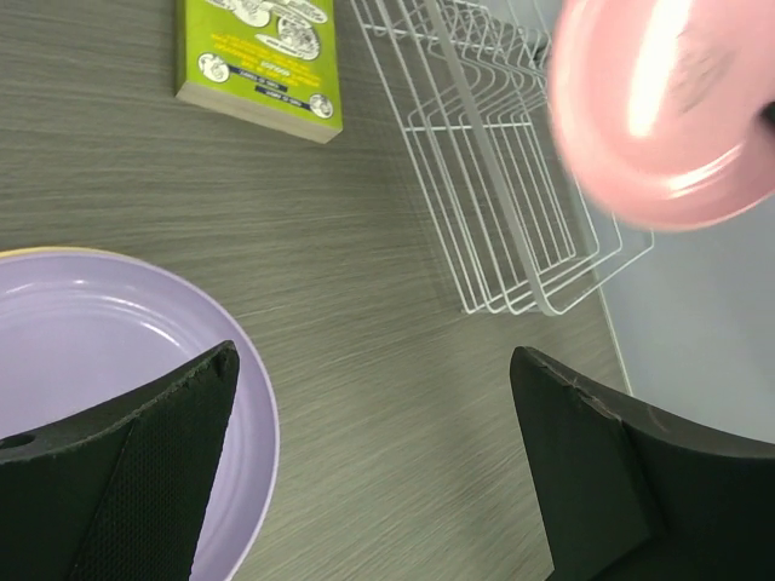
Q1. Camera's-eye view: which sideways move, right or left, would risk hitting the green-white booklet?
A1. left

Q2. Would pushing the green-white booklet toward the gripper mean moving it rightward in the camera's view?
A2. yes

